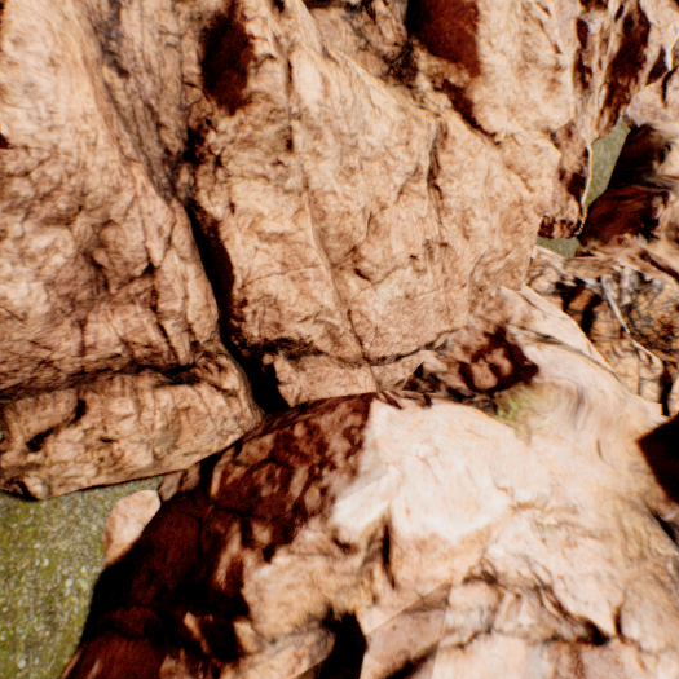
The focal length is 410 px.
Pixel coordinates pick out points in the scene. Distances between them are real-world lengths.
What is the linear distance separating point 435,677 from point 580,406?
14.6 ft

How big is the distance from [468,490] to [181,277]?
4.56 m

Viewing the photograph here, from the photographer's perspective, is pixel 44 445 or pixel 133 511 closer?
pixel 44 445

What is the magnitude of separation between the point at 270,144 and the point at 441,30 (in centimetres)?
343

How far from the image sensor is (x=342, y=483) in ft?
14.7

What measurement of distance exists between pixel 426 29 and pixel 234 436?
22.7ft

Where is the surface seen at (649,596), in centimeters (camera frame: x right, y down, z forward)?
(392, 326, 502)

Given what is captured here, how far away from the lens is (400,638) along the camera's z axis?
407 cm

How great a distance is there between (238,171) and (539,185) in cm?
509

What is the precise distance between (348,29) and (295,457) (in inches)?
251

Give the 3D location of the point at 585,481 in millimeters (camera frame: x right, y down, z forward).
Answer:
(3752, 2176, 6141)

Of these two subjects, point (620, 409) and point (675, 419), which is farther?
point (675, 419)

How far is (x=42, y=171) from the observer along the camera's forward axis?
13.4 ft

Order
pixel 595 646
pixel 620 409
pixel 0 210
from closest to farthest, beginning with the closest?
pixel 0 210 → pixel 595 646 → pixel 620 409

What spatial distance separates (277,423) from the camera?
603 centimetres

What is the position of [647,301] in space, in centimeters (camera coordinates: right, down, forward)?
(626, -75, 826)

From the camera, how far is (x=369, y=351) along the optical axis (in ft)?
22.3

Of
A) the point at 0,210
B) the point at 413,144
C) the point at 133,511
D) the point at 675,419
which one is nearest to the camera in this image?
the point at 0,210

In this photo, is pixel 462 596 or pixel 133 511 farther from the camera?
pixel 133 511

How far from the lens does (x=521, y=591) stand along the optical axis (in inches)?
179

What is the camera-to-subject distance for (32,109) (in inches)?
153

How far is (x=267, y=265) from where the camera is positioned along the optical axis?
5874mm

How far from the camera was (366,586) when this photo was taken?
4.20m
